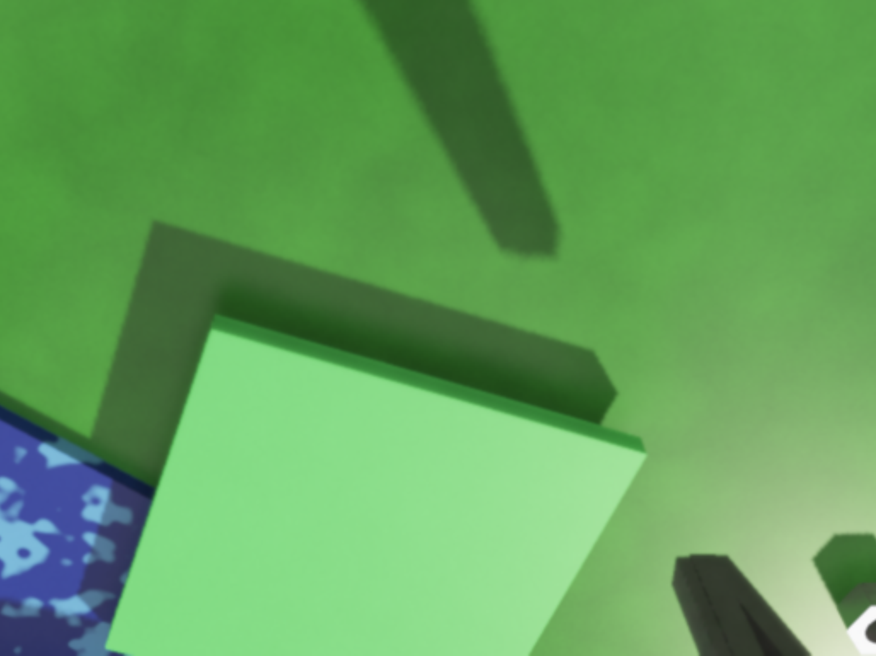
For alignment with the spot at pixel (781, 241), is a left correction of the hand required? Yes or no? No.
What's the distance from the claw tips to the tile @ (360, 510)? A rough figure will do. 2 cm.
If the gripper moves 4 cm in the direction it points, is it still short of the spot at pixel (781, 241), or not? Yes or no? No.
